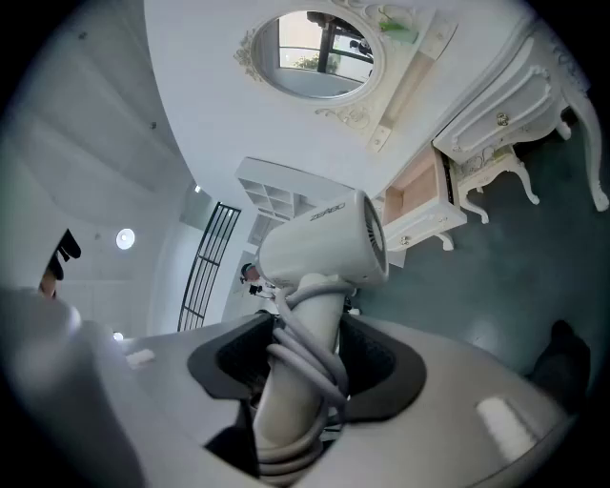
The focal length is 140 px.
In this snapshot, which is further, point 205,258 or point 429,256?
point 205,258

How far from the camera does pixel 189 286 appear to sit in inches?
128.36

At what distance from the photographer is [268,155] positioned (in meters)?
1.22

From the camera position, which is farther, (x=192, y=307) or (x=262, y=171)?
(x=192, y=307)

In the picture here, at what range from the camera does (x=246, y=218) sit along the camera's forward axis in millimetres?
3509

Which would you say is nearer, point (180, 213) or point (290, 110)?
point (290, 110)

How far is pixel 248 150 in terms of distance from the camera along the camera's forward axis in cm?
119.2

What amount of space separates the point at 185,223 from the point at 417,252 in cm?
536.2

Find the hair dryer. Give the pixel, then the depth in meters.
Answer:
(320, 253), 0.102 meters

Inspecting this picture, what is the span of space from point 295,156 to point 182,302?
4.61m

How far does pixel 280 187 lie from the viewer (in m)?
1.28

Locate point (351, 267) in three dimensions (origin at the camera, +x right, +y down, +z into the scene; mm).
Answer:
(31, 16, 97)

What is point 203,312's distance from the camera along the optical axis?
3196mm

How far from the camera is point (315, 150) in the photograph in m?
0.99

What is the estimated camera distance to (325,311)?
93 mm

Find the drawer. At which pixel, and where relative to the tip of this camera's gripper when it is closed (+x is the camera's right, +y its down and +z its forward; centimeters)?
(419, 190), offset (43.9, -25.9, 34.0)

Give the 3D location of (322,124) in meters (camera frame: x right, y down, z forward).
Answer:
(0.100, -0.743, 0.739)

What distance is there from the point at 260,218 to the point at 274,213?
6.124 feet

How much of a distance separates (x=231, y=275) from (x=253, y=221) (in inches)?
57.89
